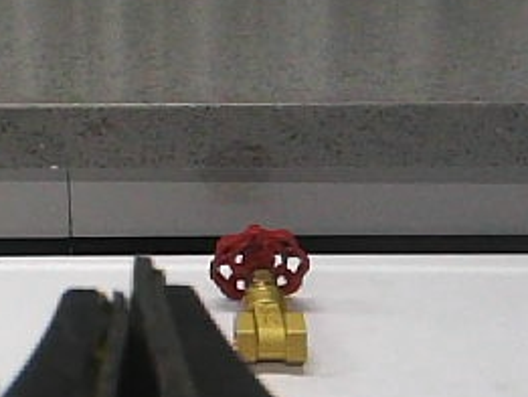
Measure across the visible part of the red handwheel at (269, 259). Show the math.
True span ≈ 5.0 cm
Opposite edges: (212, 266), (306, 255)
Span in pixels = √((306 - 212)² + (266 - 255)²) = 95 px
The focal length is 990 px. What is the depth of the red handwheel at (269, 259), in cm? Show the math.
Depth = focal length · true span / span in pixels = 990 · 5.0 / 95 = 52.1 cm
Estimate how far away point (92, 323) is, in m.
0.11
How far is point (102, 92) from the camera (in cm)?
58.1
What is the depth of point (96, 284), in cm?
56.4
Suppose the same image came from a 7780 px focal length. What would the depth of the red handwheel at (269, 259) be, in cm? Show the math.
Depth = focal length · true span / span in pixels = 7780 · 5.0 / 95 = 409.5 cm
